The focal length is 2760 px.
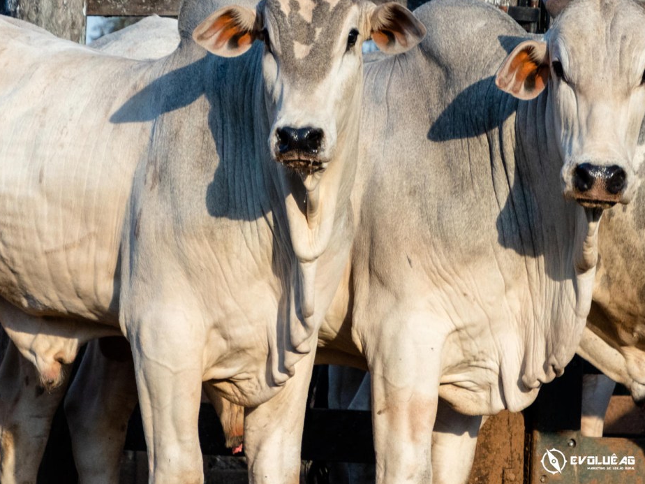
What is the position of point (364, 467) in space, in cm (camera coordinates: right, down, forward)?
(19, 101, 1234)

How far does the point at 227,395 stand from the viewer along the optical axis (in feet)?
31.6

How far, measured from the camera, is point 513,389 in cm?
979

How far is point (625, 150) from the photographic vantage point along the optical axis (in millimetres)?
8828

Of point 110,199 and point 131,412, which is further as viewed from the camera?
point 131,412

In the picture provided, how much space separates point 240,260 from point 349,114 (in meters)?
0.71

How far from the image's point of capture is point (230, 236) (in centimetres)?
903

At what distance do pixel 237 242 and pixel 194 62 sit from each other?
91cm

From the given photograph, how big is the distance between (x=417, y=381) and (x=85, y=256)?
132 centimetres

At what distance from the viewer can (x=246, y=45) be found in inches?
349

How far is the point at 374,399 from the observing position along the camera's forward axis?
958cm

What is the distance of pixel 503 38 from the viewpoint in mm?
10104

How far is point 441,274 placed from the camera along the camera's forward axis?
964 centimetres

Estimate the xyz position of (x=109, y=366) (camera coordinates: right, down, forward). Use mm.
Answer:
(-896, 522, 11579)

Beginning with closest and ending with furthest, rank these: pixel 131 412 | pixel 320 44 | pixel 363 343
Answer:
pixel 320 44, pixel 363 343, pixel 131 412

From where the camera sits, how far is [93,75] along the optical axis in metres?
10.4

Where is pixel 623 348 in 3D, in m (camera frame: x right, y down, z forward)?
(1.18, 0.42, 10.82)

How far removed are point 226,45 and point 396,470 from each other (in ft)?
5.37

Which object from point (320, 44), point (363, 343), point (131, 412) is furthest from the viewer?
point (131, 412)

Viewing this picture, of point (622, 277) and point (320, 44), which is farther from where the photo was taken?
point (622, 277)

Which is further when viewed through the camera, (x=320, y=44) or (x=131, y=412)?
(x=131, y=412)

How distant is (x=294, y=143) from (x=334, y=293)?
1.39m

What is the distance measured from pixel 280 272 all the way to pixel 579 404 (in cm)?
222
